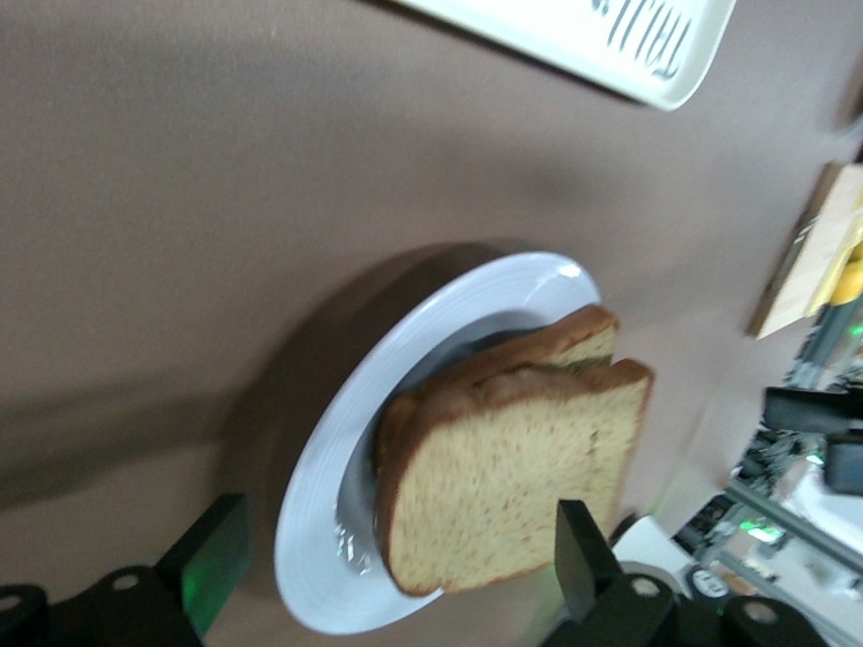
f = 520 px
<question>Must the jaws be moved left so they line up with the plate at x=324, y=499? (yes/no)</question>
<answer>Yes.</answer>
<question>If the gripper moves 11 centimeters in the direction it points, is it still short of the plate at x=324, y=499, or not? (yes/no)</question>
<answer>No.</answer>
